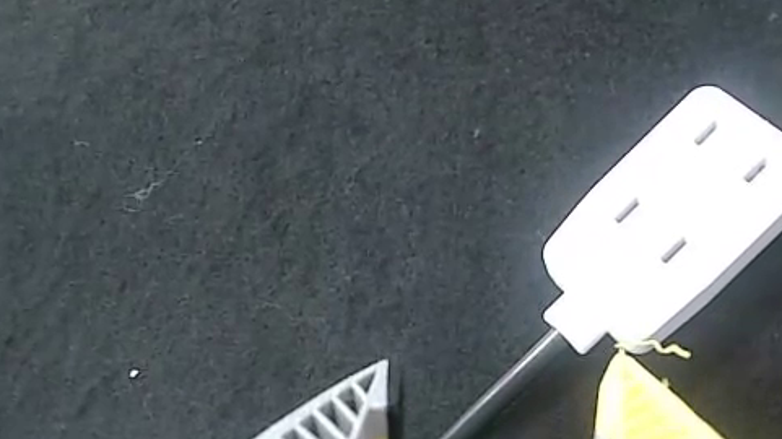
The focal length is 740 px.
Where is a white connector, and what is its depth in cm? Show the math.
Position in the image: (716, 181)
Opposite edges: (560, 332), (772, 126)
Size in the image = sqrt((772 - 560)**2 + (332 - 126)**2) = 296 px
Actual size ~ 5.6 cm
Depth = focal length * actual size / size in the image = 740 * 5.6 / 296 = 14.0 cm
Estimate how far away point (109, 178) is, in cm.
20.7
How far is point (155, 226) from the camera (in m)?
0.20
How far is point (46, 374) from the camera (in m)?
0.19
